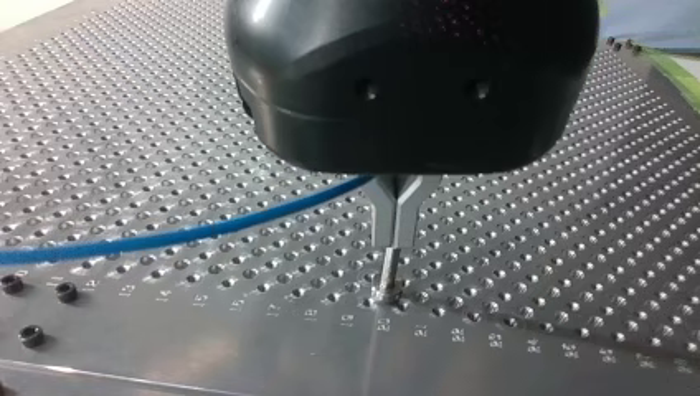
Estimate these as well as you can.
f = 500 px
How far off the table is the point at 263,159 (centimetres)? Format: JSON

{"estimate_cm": 0.0}

